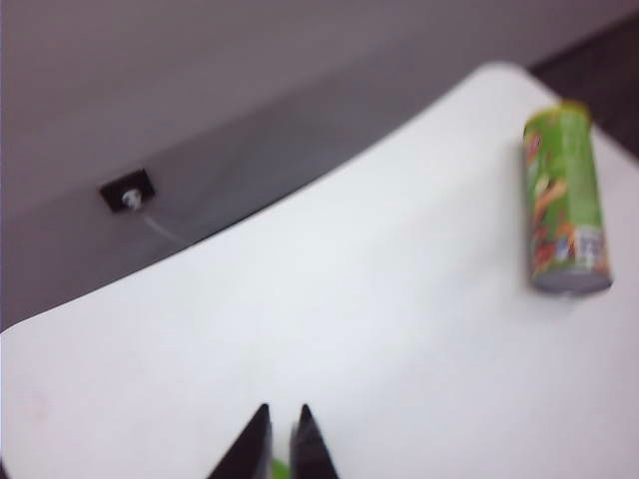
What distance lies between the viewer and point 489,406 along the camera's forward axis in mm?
410

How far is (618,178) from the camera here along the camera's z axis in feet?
1.79

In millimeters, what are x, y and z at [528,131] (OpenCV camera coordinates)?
(231, -126, 525)

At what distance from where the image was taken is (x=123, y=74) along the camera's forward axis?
652 mm

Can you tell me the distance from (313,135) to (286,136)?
0.08 metres

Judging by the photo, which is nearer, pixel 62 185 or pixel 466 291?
pixel 466 291

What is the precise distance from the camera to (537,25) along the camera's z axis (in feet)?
4.27

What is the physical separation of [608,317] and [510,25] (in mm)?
1005

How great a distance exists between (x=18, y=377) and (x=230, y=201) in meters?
0.69

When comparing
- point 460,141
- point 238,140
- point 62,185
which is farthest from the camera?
point 238,140

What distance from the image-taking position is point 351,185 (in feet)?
1.68

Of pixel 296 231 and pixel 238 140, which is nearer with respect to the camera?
pixel 296 231

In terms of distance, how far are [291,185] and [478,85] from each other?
0.63m

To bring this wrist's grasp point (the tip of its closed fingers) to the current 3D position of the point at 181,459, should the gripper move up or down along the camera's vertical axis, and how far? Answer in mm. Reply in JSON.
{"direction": "down", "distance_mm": 142}

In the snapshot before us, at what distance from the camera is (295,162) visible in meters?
1.08

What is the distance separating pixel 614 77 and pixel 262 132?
4.629 feet

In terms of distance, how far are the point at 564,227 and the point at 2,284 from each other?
92.9 centimetres

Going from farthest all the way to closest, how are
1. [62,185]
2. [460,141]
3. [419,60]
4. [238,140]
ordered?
[419,60]
[238,140]
[62,185]
[460,141]

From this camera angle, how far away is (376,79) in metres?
1.02

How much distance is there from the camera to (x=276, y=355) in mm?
418

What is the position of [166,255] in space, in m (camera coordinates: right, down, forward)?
(-0.382, 0.036, 1.072)

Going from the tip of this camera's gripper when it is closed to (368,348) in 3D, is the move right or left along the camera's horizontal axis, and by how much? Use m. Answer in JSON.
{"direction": "right", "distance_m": 0.048}

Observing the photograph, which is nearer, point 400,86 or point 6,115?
point 6,115

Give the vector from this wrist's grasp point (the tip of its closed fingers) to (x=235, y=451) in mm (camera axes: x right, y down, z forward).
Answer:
(-7, -1, -15)

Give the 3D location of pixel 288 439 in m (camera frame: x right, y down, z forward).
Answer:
(-0.034, 0.169, 0.387)

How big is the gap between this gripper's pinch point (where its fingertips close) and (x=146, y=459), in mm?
342

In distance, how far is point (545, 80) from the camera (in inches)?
62.93
